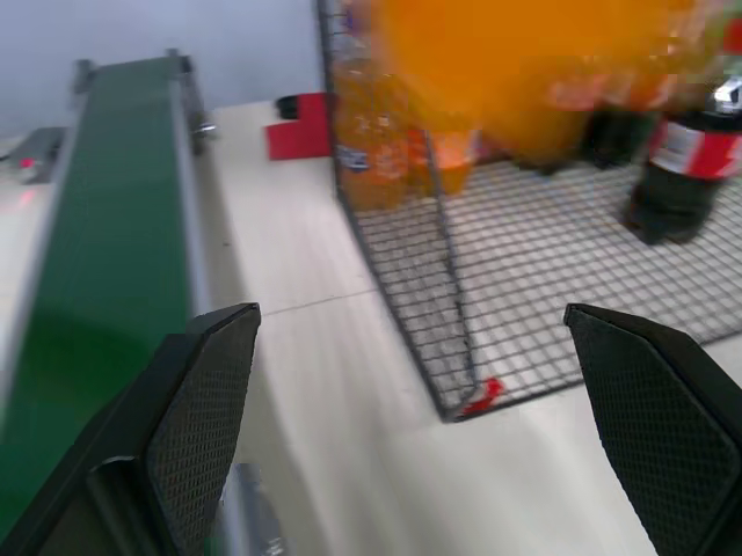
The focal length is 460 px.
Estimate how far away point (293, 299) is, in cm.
34.6
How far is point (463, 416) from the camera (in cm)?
27.4
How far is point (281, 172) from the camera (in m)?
0.471
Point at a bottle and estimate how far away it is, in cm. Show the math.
Position in the image: (697, 144)
Opposite edges: (656, 132), (727, 176)
Size in the image = √((727 − 656)² + (176 − 132)²) = 84 px
Physical size ≈ 5.6 cm
Depth = focal length × physical size / size in the image = 460 × 5.6 / 84 = 30.7 cm
